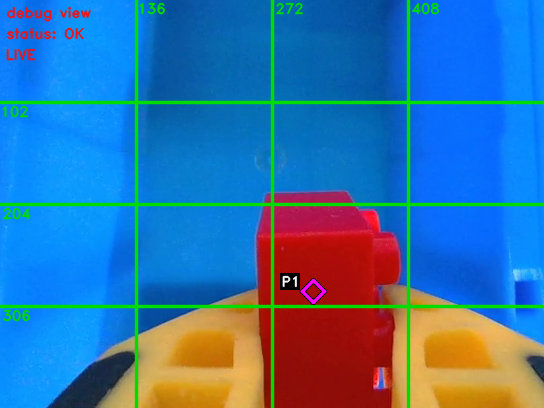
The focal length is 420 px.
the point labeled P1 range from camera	2.7 inches
